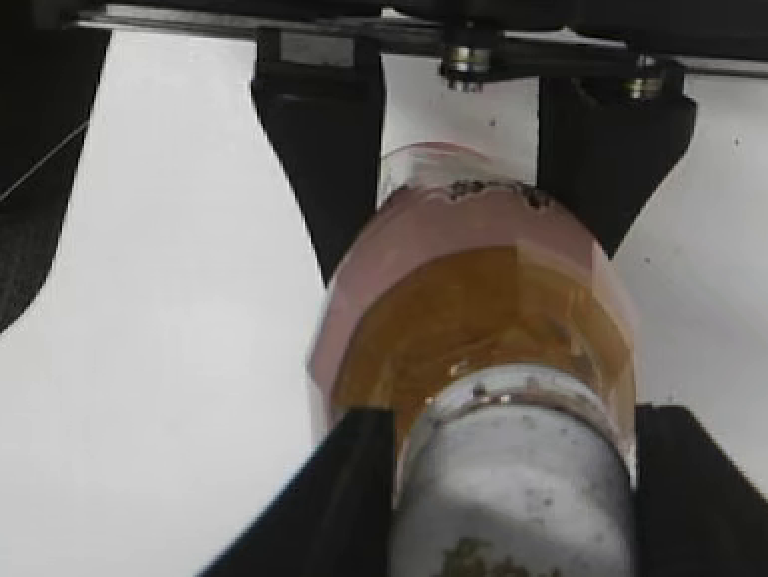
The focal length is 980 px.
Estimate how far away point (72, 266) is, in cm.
30.7
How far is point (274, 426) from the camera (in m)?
0.325
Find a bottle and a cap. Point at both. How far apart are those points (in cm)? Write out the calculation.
Bottle: at (475, 318), depth ~ 14.1 cm
Cap: at (511, 546), depth ~ 10.6 cm
Gap in the image plane ~ 2.4 cm
Depth gap = 14.1 - 10.6 = 3.5 cm
Distance = sqrt(gap in the image plane**2 + depth gap**2) = sqrt(2.4**2 + 3.5**2) = 4.2 cm
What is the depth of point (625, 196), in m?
0.199
